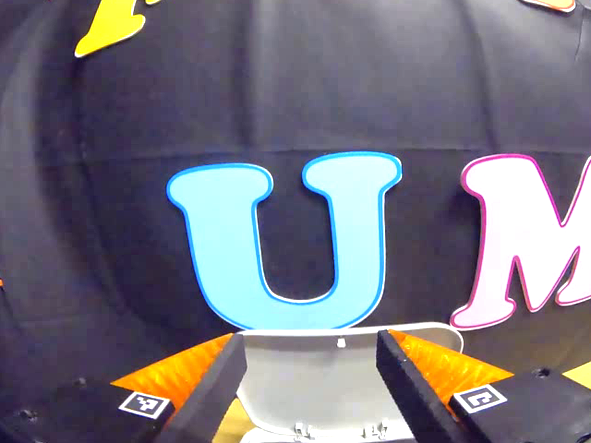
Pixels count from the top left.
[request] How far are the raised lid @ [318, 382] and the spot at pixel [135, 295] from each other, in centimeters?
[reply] Roughly 42.1cm.
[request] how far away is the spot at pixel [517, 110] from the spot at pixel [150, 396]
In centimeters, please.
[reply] Just about 51.0cm.
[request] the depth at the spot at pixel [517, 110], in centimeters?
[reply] 31.4cm from the camera.
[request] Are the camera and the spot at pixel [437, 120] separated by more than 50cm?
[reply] No.
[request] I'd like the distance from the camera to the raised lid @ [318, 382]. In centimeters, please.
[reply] The raised lid @ [318, 382] sits about 22.4cm away.
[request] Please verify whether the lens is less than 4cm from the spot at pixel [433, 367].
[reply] No.
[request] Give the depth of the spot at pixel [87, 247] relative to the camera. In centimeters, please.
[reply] Roughly 47.5cm.
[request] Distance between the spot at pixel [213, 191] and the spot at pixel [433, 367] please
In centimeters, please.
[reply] About 37.4cm apart.
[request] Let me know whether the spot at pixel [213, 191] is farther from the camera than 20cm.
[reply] Yes.
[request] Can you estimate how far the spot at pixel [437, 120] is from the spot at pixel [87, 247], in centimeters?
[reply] roughly 65.5cm
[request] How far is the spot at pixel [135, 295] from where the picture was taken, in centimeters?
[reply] Depth: 49.3cm.
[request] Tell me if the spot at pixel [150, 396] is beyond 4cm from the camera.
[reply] Yes.
